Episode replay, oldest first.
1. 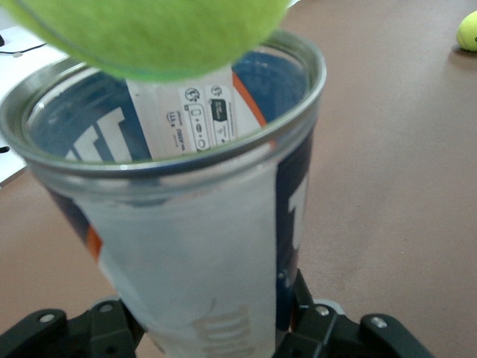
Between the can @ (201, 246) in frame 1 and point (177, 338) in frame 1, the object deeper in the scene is point (177, 338) in frame 1.
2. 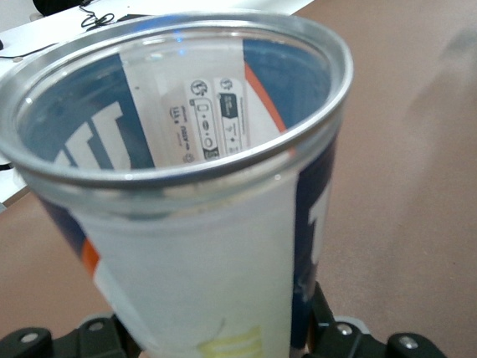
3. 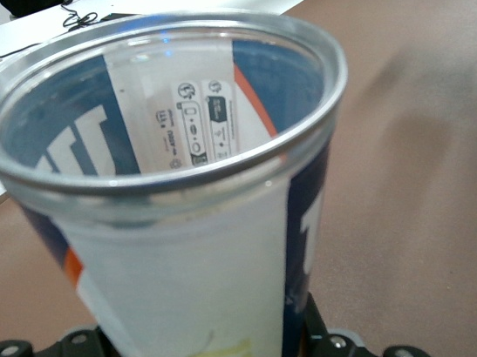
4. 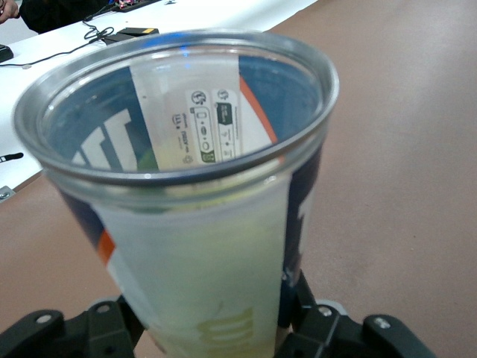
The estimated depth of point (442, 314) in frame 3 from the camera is 0.241 m.
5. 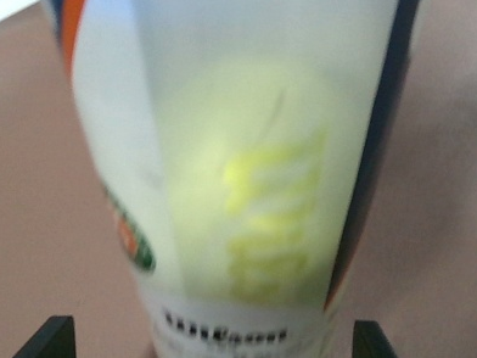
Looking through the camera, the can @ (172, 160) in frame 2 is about 0.154 m away.
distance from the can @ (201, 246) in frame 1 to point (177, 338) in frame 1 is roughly 0.054 m
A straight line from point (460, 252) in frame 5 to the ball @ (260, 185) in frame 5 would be 0.183 m long.
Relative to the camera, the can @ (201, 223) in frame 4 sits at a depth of 0.070 m.
